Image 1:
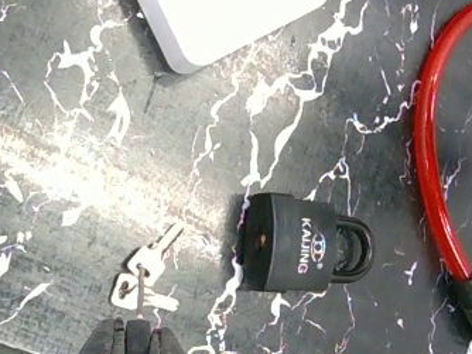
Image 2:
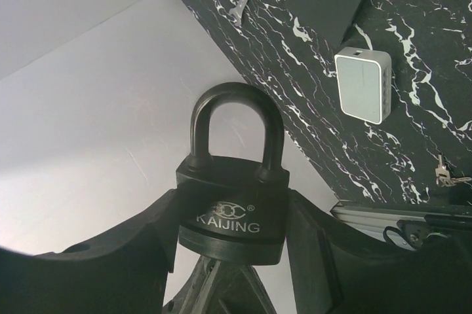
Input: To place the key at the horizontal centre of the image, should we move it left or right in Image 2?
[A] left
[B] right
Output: A
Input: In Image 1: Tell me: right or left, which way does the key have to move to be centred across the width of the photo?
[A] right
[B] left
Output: A
